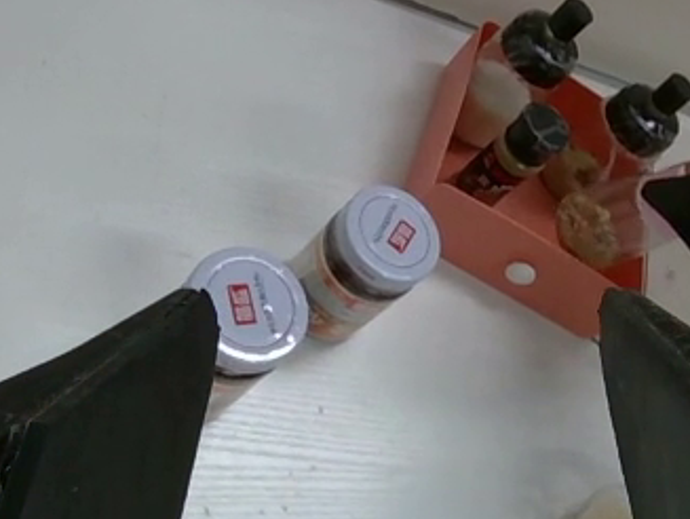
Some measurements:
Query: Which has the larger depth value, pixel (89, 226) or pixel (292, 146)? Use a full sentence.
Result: Between pixel (89, 226) and pixel (292, 146), the object deeper in the scene is pixel (292, 146).
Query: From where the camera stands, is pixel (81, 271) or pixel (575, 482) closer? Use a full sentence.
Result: Of pixel (81, 271) and pixel (575, 482), the one in front from the camera's view is pixel (81, 271).
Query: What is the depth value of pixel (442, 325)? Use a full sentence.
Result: From the look of it, pixel (442, 325) is 569 mm from the camera.
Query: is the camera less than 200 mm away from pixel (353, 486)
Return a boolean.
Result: false
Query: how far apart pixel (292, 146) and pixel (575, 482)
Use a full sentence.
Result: The Euclidean distance from pixel (292, 146) to pixel (575, 482) measures 302 mm.
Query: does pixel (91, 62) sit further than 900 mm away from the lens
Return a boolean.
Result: false
